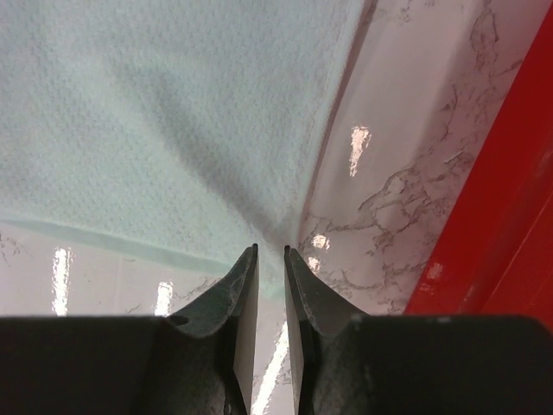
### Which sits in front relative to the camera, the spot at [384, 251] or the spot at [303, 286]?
the spot at [303, 286]

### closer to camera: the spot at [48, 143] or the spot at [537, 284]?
the spot at [537, 284]

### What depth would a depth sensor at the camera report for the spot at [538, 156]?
~9.7 cm

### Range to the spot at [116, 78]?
~16.6 cm

